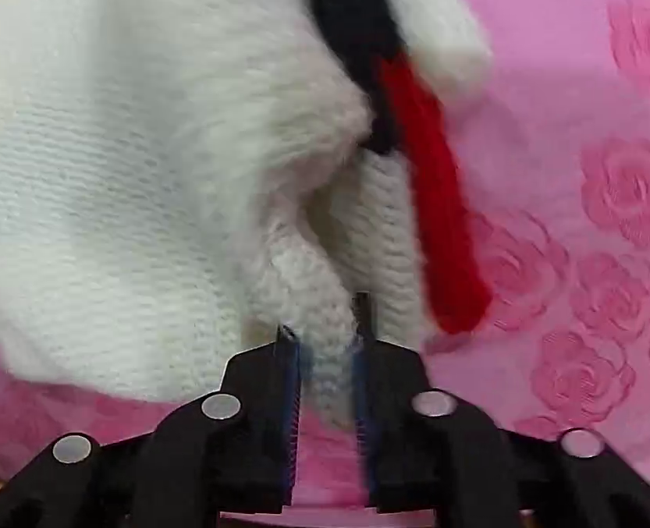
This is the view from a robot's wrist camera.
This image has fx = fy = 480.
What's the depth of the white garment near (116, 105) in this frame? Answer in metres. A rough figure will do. The white garment near (116, 105) is at a depth of 0.13 metres.
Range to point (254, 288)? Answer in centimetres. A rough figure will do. The camera sees point (254, 288) at a depth of 12 centimetres.
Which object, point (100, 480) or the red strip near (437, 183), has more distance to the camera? Measured from the camera, the farther of point (100, 480) and the red strip near (437, 183) is the red strip near (437, 183).
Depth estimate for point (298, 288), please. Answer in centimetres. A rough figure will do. From the viewpoint of this photo, point (298, 288) is 12 centimetres away.
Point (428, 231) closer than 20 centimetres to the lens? Yes.
